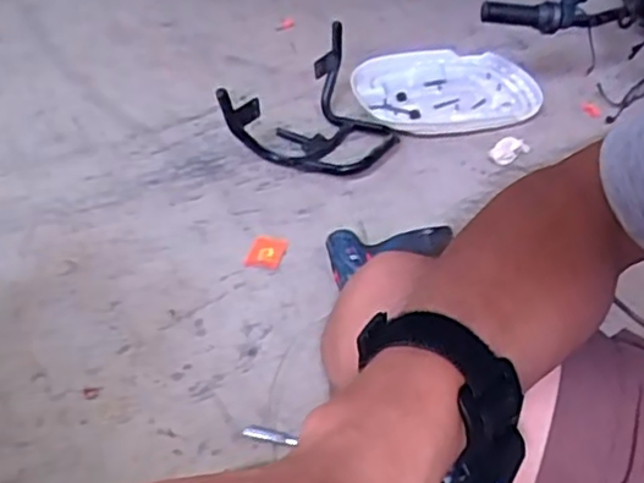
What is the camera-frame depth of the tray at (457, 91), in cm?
149.4
